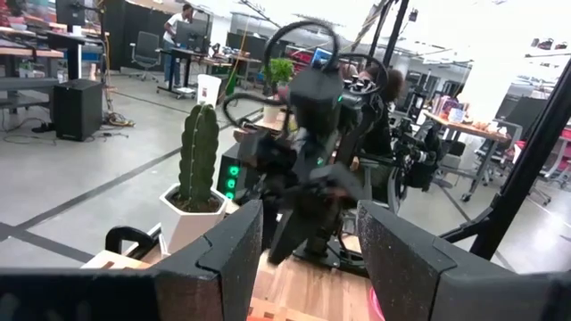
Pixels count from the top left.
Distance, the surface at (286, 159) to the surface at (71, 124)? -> 3.69 meters.
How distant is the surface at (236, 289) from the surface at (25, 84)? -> 4.18 meters.
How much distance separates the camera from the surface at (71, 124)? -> 3.14 meters.
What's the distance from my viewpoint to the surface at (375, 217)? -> 0.09 meters.
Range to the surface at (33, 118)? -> 3.38 meters.
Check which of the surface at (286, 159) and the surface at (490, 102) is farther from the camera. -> The surface at (490, 102).
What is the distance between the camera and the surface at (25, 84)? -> 3.06 meters.
